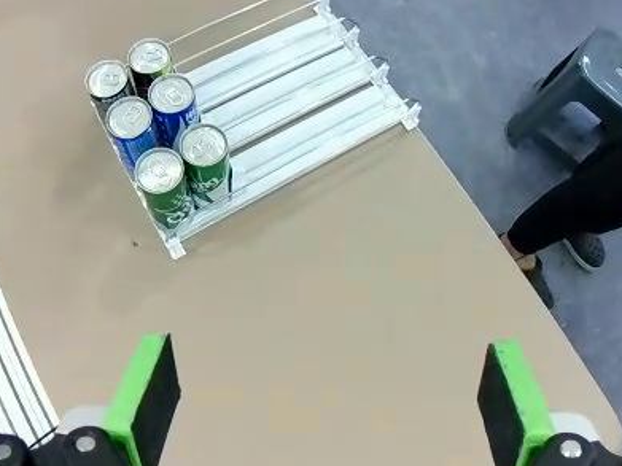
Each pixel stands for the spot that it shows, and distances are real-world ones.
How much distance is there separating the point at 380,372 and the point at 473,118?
1362mm

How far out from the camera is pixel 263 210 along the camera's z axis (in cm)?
72.1

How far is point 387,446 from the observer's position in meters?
0.644

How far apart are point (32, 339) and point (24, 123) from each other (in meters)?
0.305

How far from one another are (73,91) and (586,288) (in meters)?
1.586

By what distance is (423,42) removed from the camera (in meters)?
1.905

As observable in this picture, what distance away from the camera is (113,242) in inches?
27.21

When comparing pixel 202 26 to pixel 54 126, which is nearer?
pixel 54 126

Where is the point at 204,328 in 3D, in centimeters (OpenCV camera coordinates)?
(-12.7, 11.4, 66.9)

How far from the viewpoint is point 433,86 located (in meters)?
1.854

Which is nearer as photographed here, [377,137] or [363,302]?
[363,302]

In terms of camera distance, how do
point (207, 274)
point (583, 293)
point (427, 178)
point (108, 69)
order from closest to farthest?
point (108, 69) < point (207, 274) < point (427, 178) < point (583, 293)

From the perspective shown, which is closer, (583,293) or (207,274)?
(207,274)

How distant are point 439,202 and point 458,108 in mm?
1197

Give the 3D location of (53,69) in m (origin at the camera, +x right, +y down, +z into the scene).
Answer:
(-0.381, -0.236, 0.760)

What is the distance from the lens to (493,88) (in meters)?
1.876

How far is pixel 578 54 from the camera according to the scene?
1474 mm

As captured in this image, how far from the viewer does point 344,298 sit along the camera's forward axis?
69.5cm

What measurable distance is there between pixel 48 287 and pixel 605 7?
7.706ft

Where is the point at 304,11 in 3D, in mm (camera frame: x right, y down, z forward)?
(-10, -334, 824)

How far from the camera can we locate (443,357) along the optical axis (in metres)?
0.683

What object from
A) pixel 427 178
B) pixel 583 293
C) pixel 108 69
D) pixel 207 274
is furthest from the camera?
pixel 583 293

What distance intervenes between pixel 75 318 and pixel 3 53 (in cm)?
43.4
